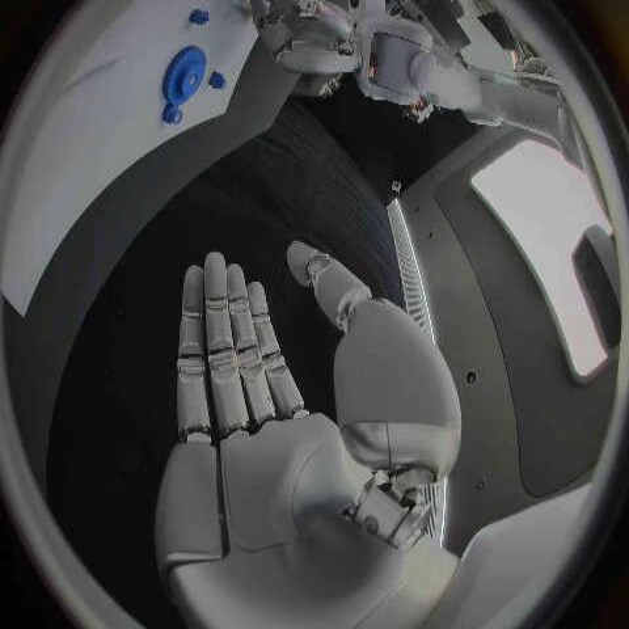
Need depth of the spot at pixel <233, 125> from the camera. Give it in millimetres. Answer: 308 mm.
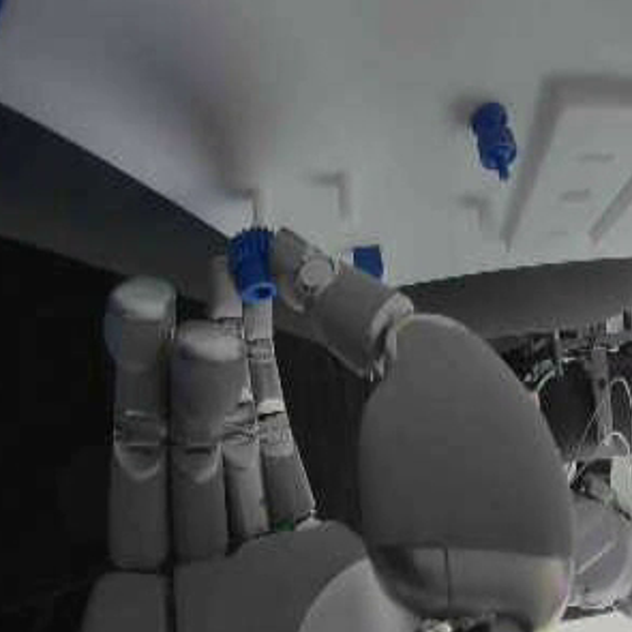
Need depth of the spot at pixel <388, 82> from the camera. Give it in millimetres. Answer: 82 mm.
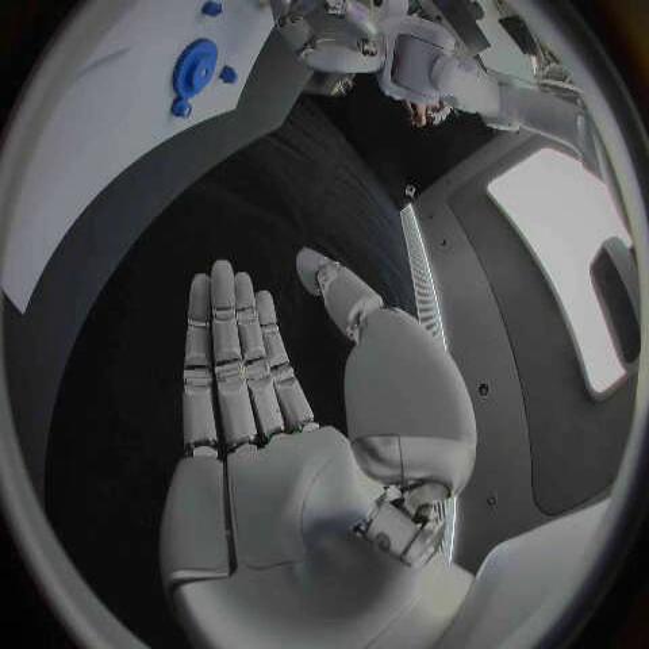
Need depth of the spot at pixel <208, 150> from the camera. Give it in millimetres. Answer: 255 mm.
